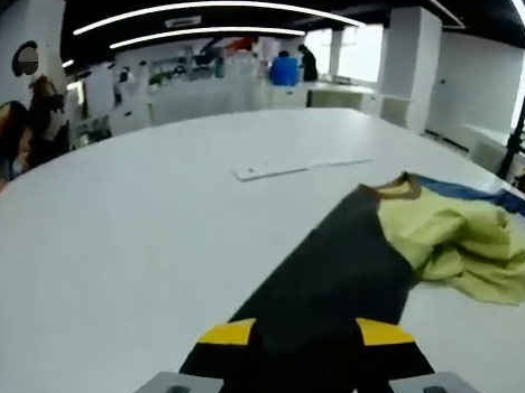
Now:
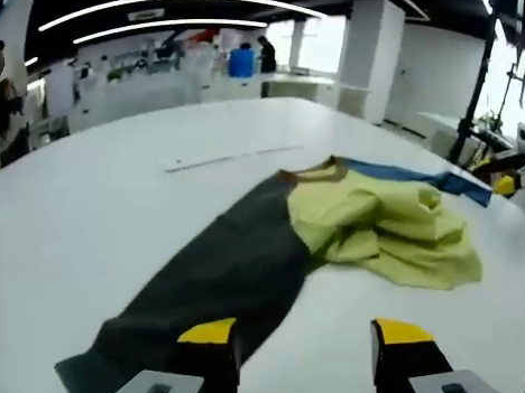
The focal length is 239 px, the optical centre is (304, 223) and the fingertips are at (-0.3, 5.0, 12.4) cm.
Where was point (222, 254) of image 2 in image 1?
[326, 270]
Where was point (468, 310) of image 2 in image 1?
out of view
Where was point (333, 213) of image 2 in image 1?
[424, 232]
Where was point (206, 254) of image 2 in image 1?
[310, 270]
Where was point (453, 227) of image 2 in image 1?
[522, 247]
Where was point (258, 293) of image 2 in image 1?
[368, 311]
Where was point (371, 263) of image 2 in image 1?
[457, 280]
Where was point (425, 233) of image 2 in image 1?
[501, 252]
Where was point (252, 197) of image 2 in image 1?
[341, 212]
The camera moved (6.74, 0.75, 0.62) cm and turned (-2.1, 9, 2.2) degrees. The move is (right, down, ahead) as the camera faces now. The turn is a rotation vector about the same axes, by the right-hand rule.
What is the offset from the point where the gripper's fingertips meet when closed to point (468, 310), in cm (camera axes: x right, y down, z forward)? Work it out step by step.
In image 1: out of view, so can't triangulate
Depth: about 21.2 cm
Right of the camera: about 18.8 cm
Down from the camera: about 10.0 cm
From the fingertips = (right, down, depth) - fingertips = (18.8, 10.0, 21.2) - (-0.3, 5.0, 12.4) = (19.1, 5.0, 8.8) cm
Would closing now pinch that exact spot? no
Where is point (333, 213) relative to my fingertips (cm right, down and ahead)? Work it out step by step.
In image 1: (424, 232)
Lens distortion: too large to triangulate
Depth: about 25.5 cm
Right of the camera = (x - centre x) * depth / focal length = (333 - 304) * 25.5 / 239 = 3.1 cm
Down from the camera = (y - centre y) * depth / focal length = (213 - 223) * 25.5 / 239 = -1.1 cm
From the fingertips = (right, down, depth) - fingertips = (3.1, -1.1, 25.5) - (-0.3, 5.0, 12.4) = (3.4, -6.1, 13.1) cm
Would closing now pinch that exact spot? no
